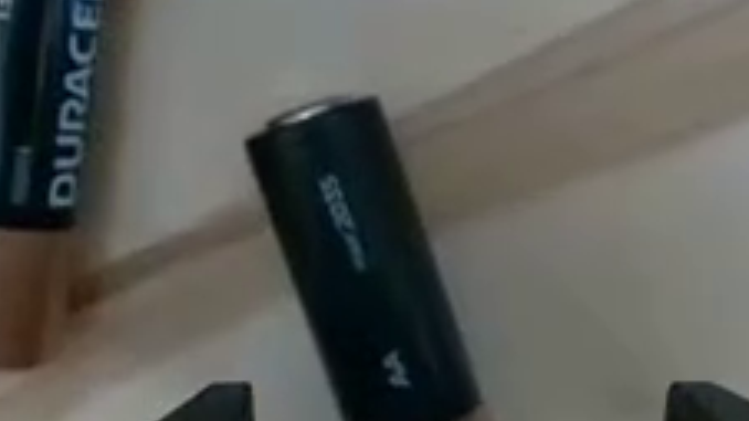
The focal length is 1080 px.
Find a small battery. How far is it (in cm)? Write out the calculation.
Position in the image: (329, 170)
Edges: (325, 363), (453, 318)
Apparent size = sqrt((453 - 325)^2 + (363 - 318)^2) = 136 px
Real size ≈ 1.4 cm
Depth = focal length * real size / apparent size = 1080 * 1.4 / 136 = 11.1 cm
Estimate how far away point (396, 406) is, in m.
0.12
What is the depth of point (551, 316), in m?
0.12
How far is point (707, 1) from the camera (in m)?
0.11
